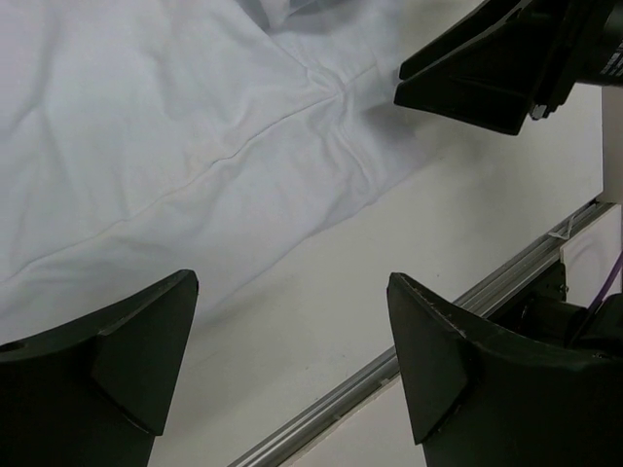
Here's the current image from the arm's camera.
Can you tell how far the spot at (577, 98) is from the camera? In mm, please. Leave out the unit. 491
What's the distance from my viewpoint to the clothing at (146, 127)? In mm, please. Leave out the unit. 225
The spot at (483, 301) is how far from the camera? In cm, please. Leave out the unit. 44.9
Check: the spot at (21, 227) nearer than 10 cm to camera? No.
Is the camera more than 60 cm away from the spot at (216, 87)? No.
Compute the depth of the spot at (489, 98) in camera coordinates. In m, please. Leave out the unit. 0.239
